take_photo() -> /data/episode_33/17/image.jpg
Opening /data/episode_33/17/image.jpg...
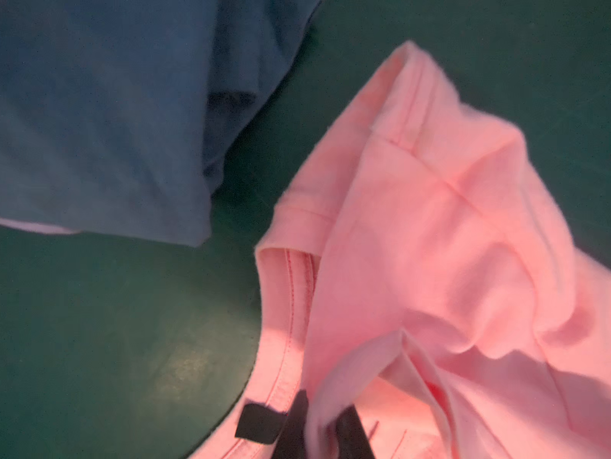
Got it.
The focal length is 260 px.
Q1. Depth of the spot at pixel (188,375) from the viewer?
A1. 124 mm from the camera.

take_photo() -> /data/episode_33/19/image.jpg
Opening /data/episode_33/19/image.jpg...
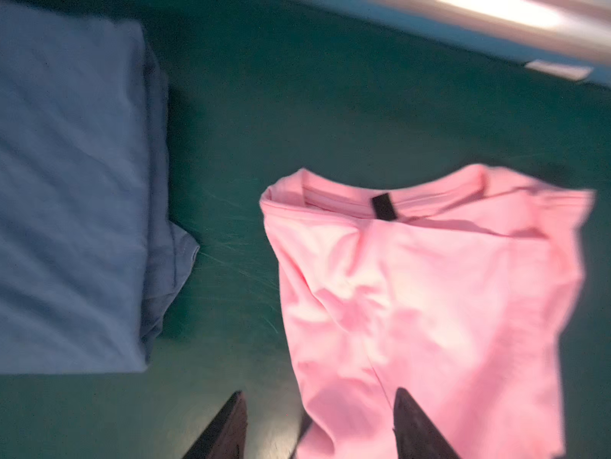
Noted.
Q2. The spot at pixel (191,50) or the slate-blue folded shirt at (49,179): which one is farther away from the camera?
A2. The spot at pixel (191,50) is further away.

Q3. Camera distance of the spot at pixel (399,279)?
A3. 193 mm from the camera.

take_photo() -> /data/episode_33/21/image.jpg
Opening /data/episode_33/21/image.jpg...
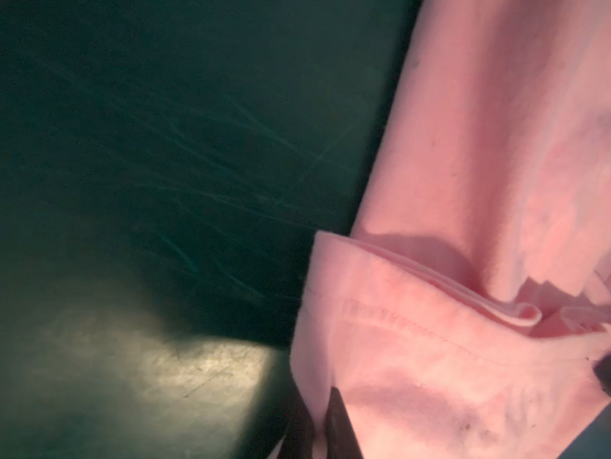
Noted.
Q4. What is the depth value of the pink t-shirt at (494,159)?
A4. The camera is 98 mm from the pink t-shirt at (494,159).

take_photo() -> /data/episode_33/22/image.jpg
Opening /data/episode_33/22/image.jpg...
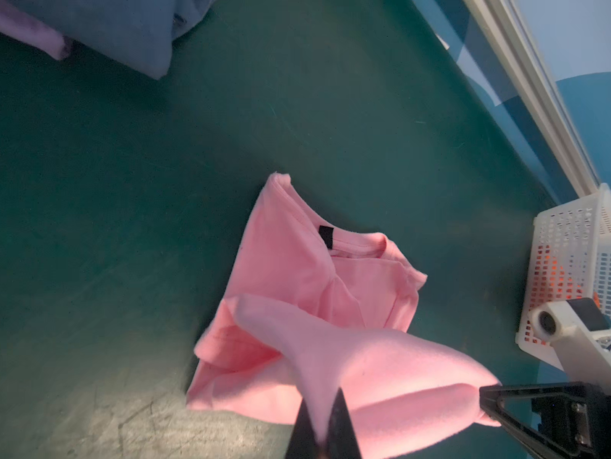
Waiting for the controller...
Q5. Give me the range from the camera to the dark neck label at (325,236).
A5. Roughly 258 mm.

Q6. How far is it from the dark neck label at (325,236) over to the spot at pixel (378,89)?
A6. roughly 184 mm

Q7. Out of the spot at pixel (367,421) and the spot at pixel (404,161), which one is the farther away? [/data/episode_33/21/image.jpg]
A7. It's the spot at pixel (367,421).

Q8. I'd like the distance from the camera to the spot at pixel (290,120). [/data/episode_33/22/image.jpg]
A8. 252 mm or so.

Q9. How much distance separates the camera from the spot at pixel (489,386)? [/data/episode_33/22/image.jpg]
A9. Depth: 201 mm.

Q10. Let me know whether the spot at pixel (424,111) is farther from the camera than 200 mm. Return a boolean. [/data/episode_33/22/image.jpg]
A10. True

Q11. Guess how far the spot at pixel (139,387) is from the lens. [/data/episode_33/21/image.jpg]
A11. 92 mm.

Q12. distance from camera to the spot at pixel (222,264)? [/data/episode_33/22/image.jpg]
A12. 221 mm from the camera.

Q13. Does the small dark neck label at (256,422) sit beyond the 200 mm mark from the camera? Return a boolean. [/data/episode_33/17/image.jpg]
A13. False

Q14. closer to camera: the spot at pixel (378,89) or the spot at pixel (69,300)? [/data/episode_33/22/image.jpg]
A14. The spot at pixel (69,300) is nearer.

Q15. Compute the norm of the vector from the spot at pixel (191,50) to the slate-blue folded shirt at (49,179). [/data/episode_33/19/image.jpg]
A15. Straight line: 142 mm.

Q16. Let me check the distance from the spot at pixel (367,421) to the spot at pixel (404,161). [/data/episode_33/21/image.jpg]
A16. Roughly 110 mm.

